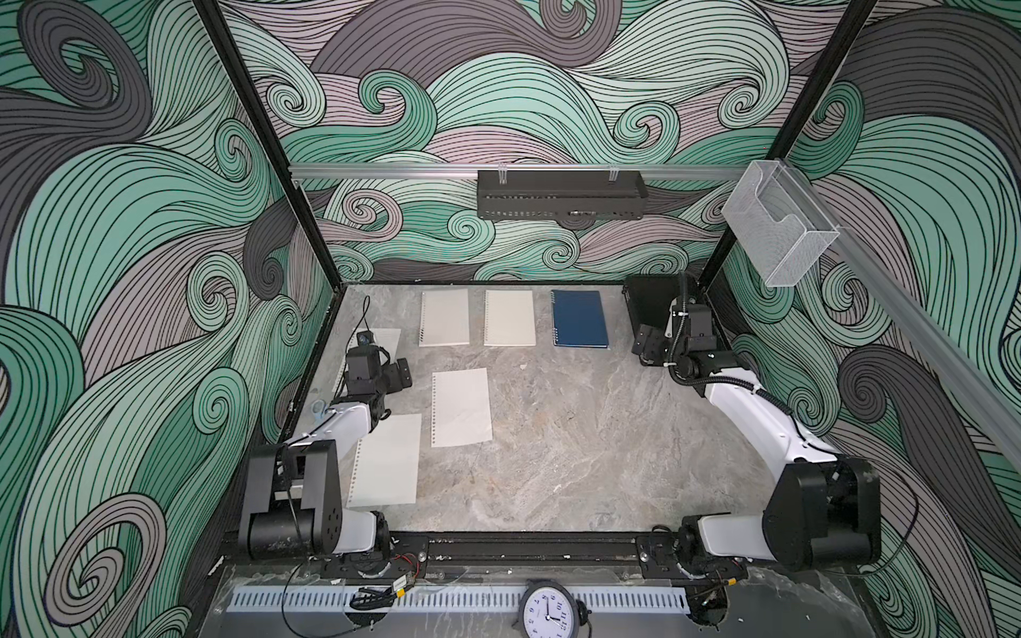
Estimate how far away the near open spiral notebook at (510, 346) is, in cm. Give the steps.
True size ≈ 14.3 cm
Opposite edges: (484, 346), (535, 345)
Apparent size = √((535 − 484)² + (346 − 345)²) = 51 px
Focal length ≈ 390 px
Depth = focal length × true size / apparent size = 390 × 14.3 / 51 = 109.4 cm
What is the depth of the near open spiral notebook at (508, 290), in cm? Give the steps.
True size ≈ 14.6 cm
Opposite edges: (485, 290), (532, 290)
Apparent size = 532 − 485 = 47 px
Depth = focal length × true size / apparent size = 390 × 14.6 / 47 = 121.1 cm
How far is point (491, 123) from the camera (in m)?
0.893
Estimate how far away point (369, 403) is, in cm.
65.7
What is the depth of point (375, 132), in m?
0.913
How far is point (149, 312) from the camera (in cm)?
61.7
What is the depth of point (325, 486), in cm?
44.2
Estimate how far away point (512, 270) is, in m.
1.244
